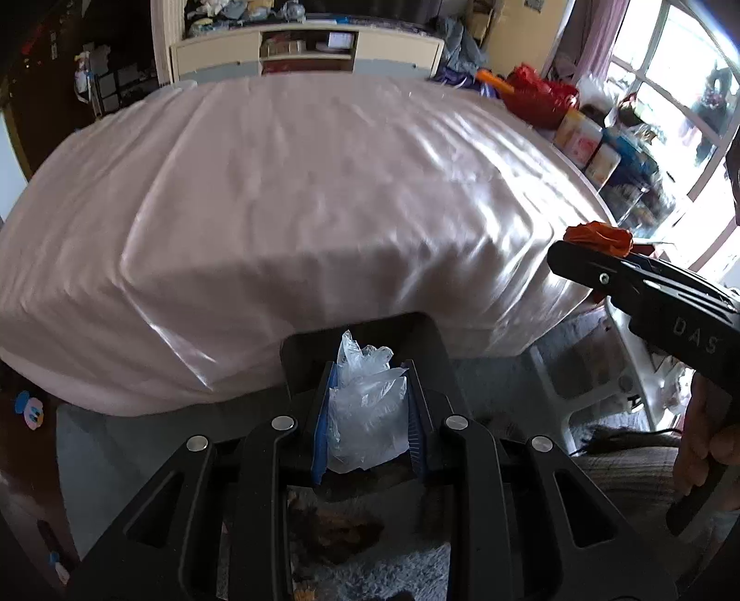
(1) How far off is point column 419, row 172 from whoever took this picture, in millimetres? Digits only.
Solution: 262
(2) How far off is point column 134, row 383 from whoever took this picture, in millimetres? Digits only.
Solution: 254
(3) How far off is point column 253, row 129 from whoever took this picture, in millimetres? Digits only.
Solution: 275
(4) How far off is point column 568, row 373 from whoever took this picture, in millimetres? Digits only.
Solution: 588
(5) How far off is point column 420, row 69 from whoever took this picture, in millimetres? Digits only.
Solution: 1203
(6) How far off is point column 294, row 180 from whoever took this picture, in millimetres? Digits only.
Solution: 227
